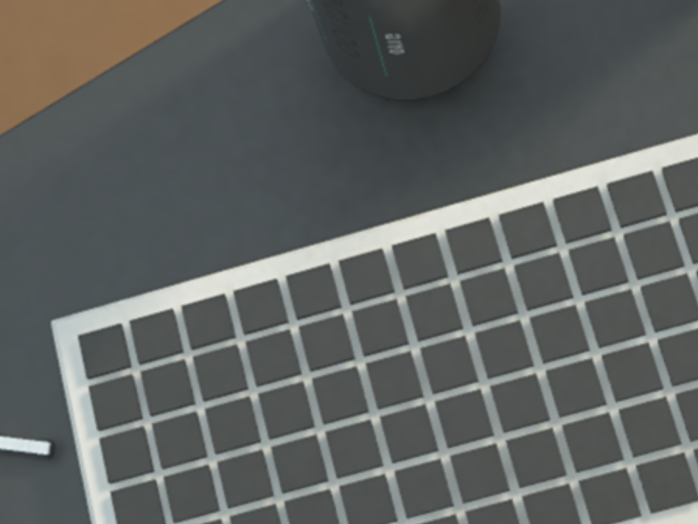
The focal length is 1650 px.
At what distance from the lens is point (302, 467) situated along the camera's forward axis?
0.55m

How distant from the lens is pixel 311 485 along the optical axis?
0.55 m

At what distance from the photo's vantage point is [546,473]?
0.54 metres

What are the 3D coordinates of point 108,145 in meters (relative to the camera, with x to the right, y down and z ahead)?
(-0.090, -0.043, 0.613)

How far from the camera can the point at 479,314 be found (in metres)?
0.56

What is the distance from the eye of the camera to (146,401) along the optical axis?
0.56m

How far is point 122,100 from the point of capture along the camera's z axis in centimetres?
61.8

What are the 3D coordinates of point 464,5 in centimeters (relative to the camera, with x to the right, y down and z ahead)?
(3.8, -8.4, 54.5)

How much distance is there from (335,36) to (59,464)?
0.584 ft

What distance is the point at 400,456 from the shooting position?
0.55 m

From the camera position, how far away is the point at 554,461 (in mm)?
538
